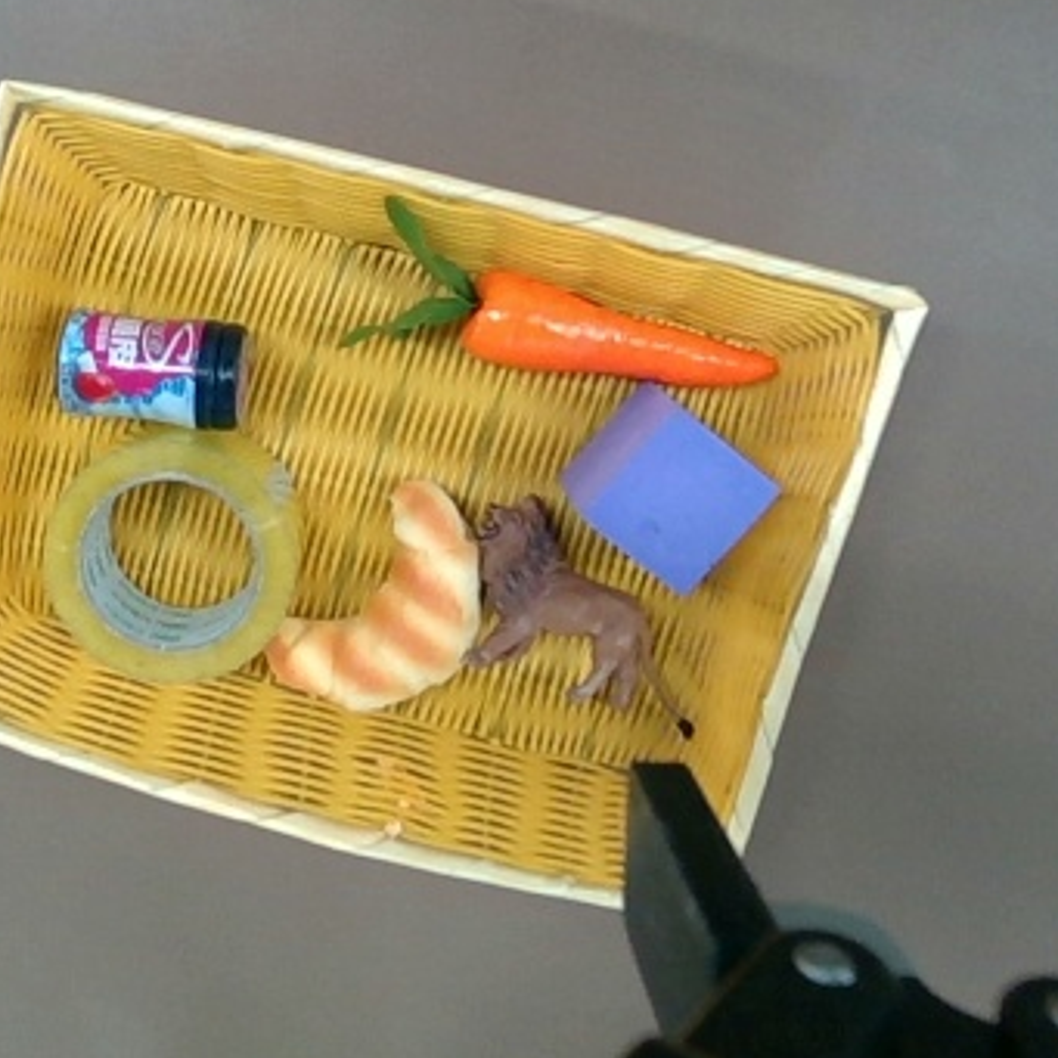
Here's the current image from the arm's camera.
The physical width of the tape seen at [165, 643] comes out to 11.1 centimeters.
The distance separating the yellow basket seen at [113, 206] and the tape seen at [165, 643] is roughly 20.0 centimeters.
